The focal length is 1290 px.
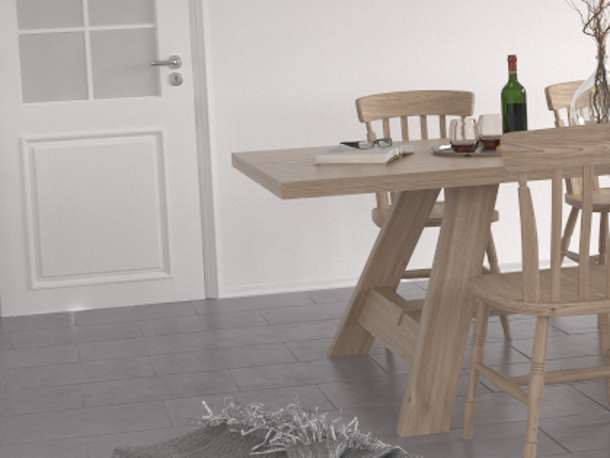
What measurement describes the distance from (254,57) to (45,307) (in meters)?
1.41

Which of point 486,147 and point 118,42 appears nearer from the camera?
point 486,147

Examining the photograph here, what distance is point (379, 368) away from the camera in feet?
14.6

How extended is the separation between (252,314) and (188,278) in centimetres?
47

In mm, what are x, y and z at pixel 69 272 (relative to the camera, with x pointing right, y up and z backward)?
(-1021, -186, -5624)

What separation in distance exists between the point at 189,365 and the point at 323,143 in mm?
1506

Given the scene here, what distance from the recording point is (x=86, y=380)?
14.8 feet

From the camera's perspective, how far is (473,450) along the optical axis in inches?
141

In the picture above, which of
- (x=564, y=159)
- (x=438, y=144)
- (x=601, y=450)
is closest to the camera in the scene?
(x=564, y=159)

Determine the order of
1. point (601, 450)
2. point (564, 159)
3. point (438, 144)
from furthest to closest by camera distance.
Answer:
1. point (438, 144)
2. point (601, 450)
3. point (564, 159)

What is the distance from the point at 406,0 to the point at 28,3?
5.48ft

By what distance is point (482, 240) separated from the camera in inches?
153

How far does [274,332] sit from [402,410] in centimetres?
136

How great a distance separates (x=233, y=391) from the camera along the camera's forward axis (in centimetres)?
427

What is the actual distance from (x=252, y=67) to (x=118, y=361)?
1.56 metres

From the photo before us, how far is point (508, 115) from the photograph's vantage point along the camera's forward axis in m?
4.09

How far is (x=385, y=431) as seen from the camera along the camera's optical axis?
12.4 feet

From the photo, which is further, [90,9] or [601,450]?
[90,9]

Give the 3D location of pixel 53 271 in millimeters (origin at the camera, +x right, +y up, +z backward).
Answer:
(-1088, -180, -5612)

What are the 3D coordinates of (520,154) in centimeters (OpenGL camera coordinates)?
(52, 18, -312)

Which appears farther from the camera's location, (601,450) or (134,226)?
(134,226)

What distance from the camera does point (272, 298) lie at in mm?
5693

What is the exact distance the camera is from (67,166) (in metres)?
5.56
